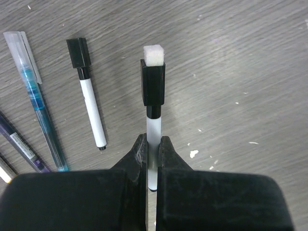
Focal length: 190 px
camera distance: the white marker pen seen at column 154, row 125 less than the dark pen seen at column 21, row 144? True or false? True.
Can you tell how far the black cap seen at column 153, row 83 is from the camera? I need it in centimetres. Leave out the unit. 9.7
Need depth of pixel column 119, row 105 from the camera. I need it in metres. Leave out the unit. 0.180
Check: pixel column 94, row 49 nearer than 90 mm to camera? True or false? False.
